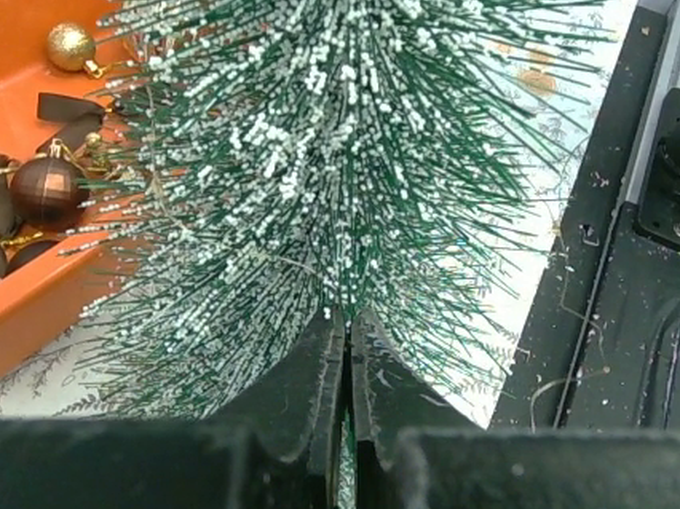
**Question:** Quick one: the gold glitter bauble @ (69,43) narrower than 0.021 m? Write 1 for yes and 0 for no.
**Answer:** 0

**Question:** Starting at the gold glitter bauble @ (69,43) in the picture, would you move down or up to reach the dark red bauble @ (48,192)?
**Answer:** down

